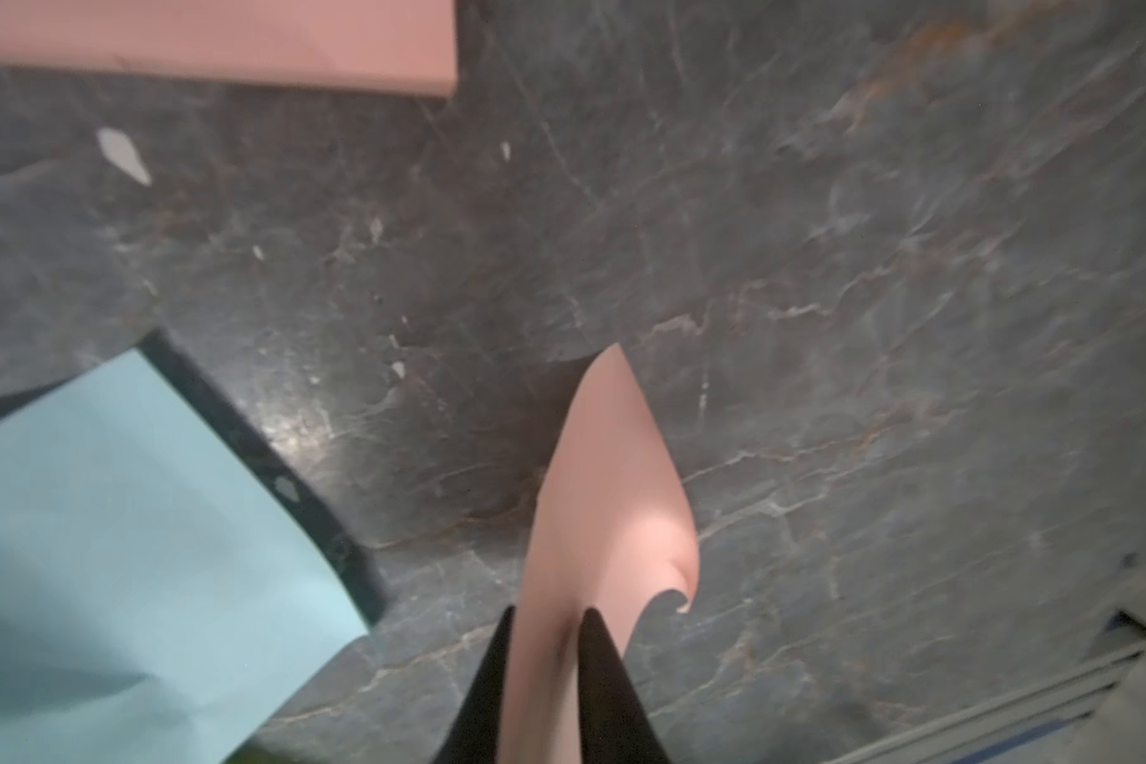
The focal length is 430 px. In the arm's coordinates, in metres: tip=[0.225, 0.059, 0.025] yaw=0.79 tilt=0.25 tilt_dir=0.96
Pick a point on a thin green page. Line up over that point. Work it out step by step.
Thin green page: at (162, 606)
Spot straight below the gripper: (560, 627)
Gap right in the picture ≈ -0.076 m
Gap up in the picture ≈ 0.015 m
Picture right, in the arm's axes = (cos(yaw), sin(yaw)) = (cos(0.79), sin(0.79)) = (0.704, 0.710)
Picture up, in the arm's axes = (-sin(yaw), cos(yaw)) = (-0.710, 0.704)
Move = gap right × picture right + gap up × picture up = -0.076 × (0.704, 0.710) + 0.015 × (-0.710, 0.704) = (-0.064, -0.043) m
Goal = tip + move = (0.225, 0.059) + (-0.064, -0.043) = (0.161, 0.016) m
Length of the move = √((-0.064)² + (-0.043)²) = 0.077 m
Lined up before the move (within 0.02 m)? 0.077 ≥ 0.02, so no
